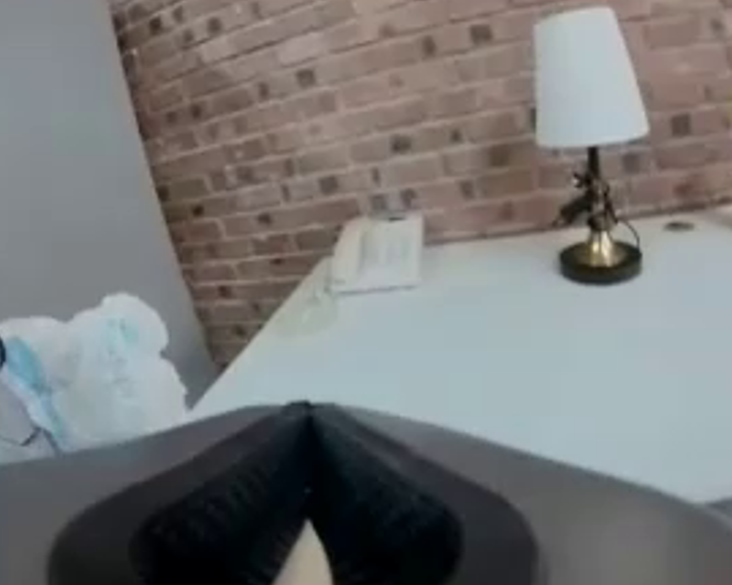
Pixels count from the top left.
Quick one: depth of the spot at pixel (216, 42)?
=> 73 cm
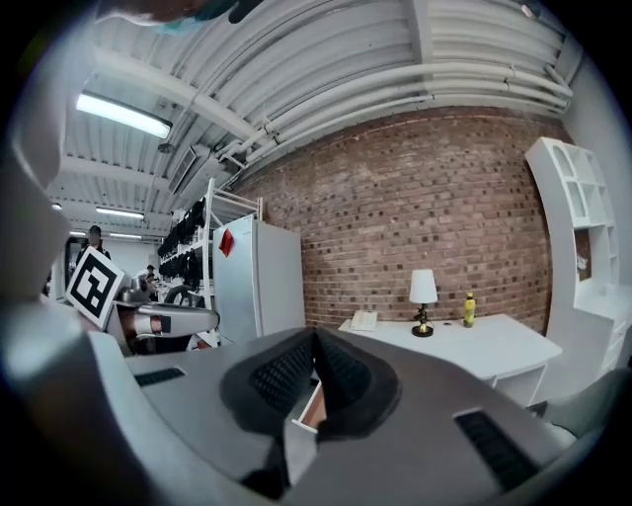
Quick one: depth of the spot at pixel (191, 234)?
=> 118 cm
